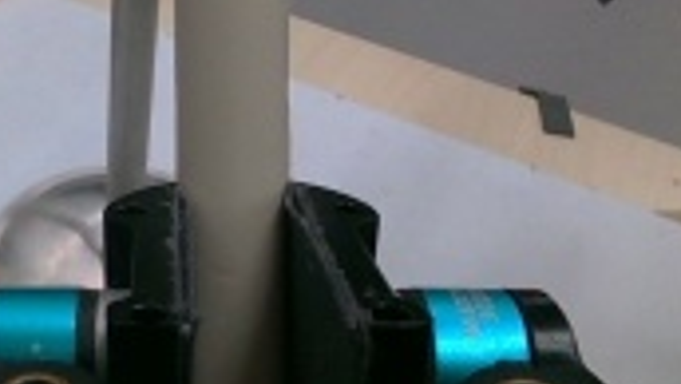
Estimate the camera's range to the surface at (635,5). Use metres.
2.209
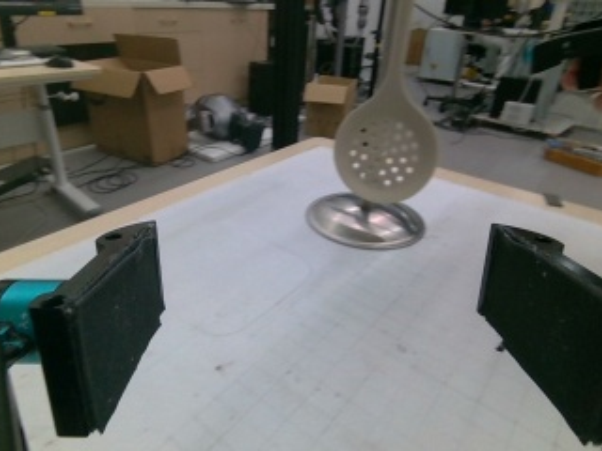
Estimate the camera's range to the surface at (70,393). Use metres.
0.059
